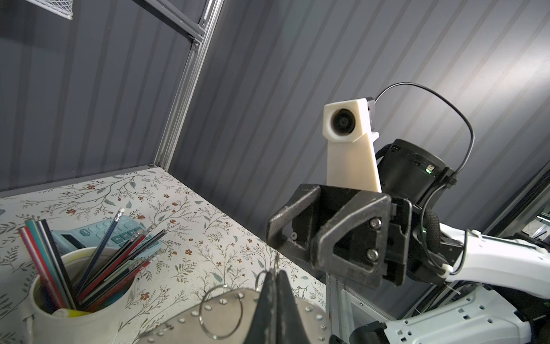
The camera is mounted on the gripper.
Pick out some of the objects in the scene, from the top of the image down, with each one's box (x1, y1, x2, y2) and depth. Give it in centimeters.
1. pencil: [75, 208, 125, 297], 26.3 cm
2. light blue calculator: [52, 216, 162, 257], 36.9 cm
3. pencil: [37, 220, 77, 310], 23.2 cm

